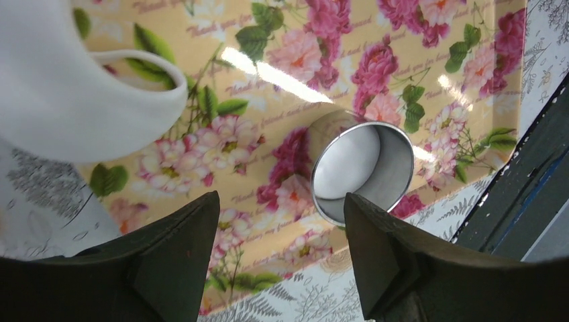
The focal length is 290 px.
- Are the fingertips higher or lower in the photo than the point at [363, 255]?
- higher
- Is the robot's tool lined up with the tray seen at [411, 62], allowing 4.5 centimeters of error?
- no
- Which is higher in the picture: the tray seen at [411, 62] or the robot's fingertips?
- the tray seen at [411, 62]
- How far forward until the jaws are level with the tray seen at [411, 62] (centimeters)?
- around 10 centimeters
